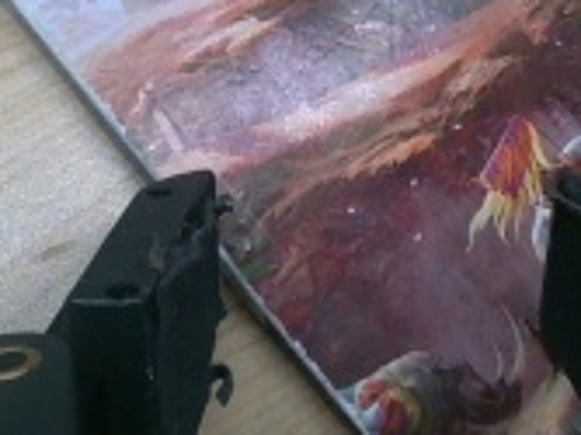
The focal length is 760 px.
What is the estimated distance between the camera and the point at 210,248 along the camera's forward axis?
0.09 m

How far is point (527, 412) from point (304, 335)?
3.2 cm

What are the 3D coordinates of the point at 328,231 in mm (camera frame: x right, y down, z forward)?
(6, 2, 116)

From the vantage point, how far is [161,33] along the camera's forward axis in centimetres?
12.4

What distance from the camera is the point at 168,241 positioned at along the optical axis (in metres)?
0.08

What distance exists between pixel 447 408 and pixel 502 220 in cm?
2.8

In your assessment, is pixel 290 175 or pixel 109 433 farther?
pixel 290 175

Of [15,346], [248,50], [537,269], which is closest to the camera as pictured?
[15,346]

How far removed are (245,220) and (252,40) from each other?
0.04m

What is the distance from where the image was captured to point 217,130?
12.0cm

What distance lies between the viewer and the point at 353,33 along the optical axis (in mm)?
129

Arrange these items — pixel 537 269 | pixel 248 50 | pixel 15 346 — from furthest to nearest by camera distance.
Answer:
pixel 248 50 > pixel 537 269 > pixel 15 346

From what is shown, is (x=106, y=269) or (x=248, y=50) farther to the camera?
(x=248, y=50)

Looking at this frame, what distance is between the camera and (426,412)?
10.7cm

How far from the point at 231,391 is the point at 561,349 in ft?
0.15

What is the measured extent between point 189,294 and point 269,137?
0.04 metres

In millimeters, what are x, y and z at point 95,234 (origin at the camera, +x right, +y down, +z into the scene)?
(-29, 2, 113)

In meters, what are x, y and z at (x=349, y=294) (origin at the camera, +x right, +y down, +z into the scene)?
(0.009, 0.011, 0.112)

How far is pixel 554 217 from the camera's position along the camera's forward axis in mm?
89

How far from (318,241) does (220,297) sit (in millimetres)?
18

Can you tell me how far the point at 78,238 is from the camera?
11.3 centimetres

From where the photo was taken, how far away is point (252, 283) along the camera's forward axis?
107 mm

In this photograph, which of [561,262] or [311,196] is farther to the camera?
[311,196]
